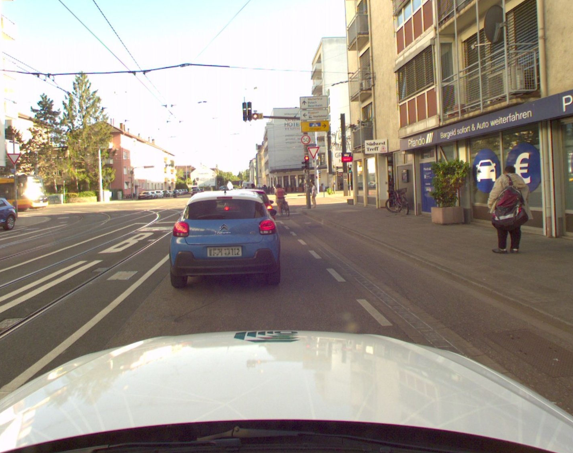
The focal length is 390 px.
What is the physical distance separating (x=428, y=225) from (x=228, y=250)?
7904 millimetres

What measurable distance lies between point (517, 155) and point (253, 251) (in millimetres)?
7579

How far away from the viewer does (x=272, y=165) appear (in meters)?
73.5

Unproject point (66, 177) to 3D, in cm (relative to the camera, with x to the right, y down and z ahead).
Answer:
(-3894, -850, 6554)

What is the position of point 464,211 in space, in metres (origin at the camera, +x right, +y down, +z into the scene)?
(5.13, -0.48, 11.71)

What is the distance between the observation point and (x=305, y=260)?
320 inches

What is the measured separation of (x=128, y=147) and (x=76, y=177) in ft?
49.6

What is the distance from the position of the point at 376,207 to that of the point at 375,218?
5.04 meters

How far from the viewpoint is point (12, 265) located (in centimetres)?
802

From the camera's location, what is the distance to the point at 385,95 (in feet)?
57.1

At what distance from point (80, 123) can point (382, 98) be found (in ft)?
181

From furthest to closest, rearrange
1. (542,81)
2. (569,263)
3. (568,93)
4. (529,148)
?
(529,148), (542,81), (568,93), (569,263)

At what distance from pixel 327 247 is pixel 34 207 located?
35.9 m

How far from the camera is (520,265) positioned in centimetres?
637

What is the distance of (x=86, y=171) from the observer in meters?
57.5

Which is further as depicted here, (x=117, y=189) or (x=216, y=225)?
(x=117, y=189)

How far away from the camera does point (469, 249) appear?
25.7 ft

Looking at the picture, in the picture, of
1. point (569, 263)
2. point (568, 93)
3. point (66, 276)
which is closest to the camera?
point (569, 263)

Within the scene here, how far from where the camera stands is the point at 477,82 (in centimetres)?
981

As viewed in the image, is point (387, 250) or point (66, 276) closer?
point (66, 276)

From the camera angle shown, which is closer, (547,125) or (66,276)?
(66,276)

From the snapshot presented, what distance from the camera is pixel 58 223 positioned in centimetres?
1933

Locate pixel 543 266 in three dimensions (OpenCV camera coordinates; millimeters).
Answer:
(3853, 564, 6241)
